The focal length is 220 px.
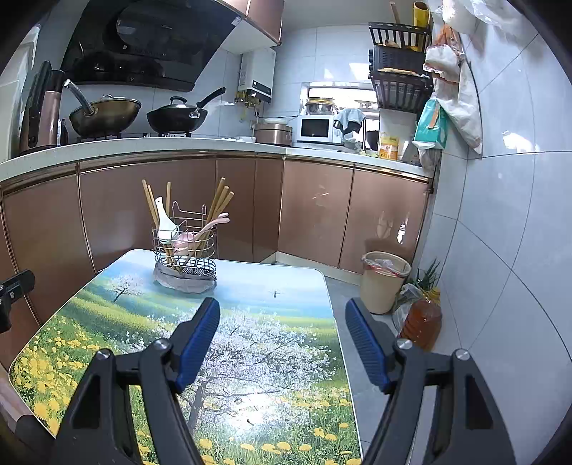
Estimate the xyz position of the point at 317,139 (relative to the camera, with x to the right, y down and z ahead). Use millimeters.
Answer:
(289, -857, 1706)

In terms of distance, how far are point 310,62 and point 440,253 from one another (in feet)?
6.168

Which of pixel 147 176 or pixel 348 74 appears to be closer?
pixel 147 176

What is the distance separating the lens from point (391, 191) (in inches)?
43.35

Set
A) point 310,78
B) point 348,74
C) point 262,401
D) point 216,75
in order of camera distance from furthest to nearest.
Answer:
point 310,78 → point 348,74 → point 216,75 → point 262,401

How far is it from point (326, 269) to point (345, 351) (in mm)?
643

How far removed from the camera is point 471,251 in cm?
61.0

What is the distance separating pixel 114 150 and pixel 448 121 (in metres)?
1.310

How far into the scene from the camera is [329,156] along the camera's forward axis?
47.38 inches

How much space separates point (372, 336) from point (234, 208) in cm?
101.4

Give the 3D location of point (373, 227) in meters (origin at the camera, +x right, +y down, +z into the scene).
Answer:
(0.525, -0.080, 1.214)

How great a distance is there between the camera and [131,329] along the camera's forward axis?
30.8 cm

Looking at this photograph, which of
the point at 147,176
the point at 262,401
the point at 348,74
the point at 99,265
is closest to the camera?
the point at 262,401

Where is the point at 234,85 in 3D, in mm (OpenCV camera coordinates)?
(-401, -1277, 1441)

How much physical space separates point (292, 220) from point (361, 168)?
1.837 ft

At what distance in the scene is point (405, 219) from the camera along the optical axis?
110.6cm

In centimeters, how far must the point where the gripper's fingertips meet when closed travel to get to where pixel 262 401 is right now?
20.6

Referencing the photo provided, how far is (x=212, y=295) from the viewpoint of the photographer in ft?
1.468

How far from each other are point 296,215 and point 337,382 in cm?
121.6

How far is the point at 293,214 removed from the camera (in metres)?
1.434

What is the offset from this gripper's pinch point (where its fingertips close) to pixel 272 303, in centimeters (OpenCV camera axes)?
(-2.4, 9.4, 31.2)

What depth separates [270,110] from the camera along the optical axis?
5.908 feet

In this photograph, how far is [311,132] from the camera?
1.715 meters

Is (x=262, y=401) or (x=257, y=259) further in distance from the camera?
(x=257, y=259)

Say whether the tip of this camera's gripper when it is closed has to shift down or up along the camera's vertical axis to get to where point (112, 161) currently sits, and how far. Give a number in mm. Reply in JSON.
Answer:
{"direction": "up", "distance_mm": 265}

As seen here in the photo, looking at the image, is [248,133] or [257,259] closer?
[257,259]

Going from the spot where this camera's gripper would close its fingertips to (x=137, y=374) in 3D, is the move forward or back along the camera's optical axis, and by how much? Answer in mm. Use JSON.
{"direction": "back", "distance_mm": 71}
